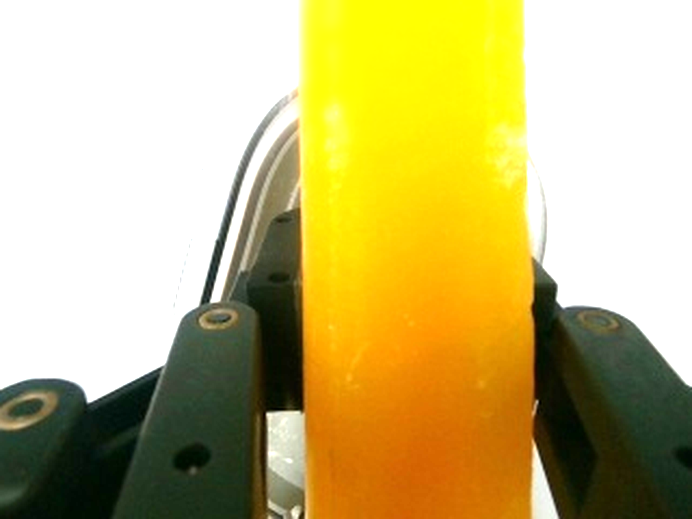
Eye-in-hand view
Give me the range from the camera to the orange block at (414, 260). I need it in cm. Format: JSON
{"estimate_cm": 7.0}

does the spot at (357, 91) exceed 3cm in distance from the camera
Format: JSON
{"estimate": true}

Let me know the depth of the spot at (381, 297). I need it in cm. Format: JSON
{"estimate_cm": 7.0}

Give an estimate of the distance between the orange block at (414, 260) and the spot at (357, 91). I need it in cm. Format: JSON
{"estimate_cm": 2.6}

